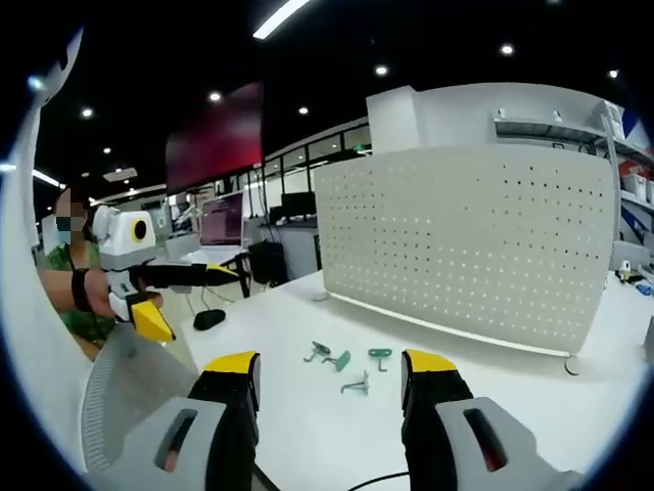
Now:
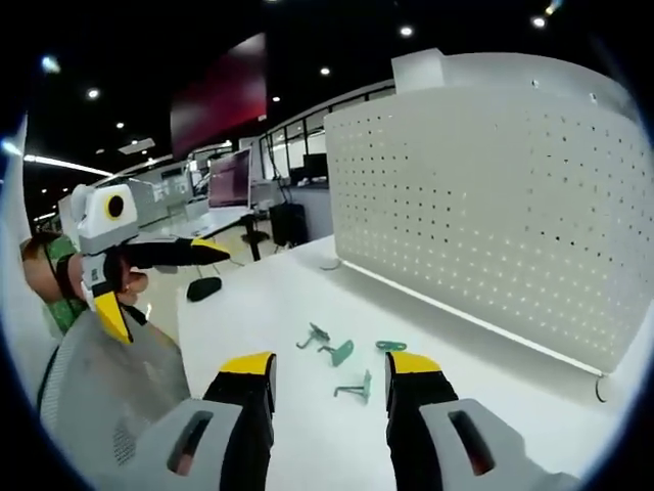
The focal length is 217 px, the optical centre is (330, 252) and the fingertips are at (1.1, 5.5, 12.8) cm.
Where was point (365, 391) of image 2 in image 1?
[365, 385]
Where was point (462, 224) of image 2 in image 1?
[437, 257]
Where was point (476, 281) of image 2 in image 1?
[454, 301]
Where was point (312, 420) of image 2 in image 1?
[326, 412]
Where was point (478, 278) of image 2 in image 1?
[455, 298]
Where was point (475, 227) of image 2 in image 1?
[450, 259]
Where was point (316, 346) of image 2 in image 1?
[320, 358]
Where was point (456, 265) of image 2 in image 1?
[435, 290]
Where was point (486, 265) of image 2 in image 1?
[461, 287]
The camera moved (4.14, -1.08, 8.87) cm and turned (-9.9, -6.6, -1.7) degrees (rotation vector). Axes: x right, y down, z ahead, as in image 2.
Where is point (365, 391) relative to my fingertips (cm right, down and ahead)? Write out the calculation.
In image 1: (365, 385)
Lens distortion: large, but it mostly cancels out here
Without the rotation = (365, 385) rotated by (9.9, 6.6, 1.7) degrees = (384, 342)
Parallax in y = 342 − 391 = -49 px
Pixels from centre = 342 − 252 = 90 px
Depth = (focal length × move down − pixels from centre × move ahead) / parallax = (217 × (-1.08) − 90 × 8.87) / (-49) = (-234.36 − 798.3) / (-49) = -1032.66 / (-49) = 21.1 cm
Right of the camera ≈ 4.0 cm
Down from the camera ≈ 16.0 cm
From the fingertips = (right, down, depth) − fingertips = (4.0, 16.0, 21.1) − (1.1, 5.5, 12.8) = (2.9, 10.5, 8.3) cm
Would closing now pinch that exact spot? no
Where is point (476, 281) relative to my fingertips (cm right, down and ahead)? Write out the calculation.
In image 1: (454, 301)
Lens distortion: too large to triangulate
Estimated depth ≈ 28.3 cm
Right of the camera ≈ 23.0 cm
Down from the camera ≈ 4.5 cm
From the fingertips = (right, down, depth) − fingertips = (23.0, 4.5, 28.3) − (1.1, 5.5, 12.8) = (21.9, -1.0, 15.5) cm
Would closing now pinch that exact spot? no
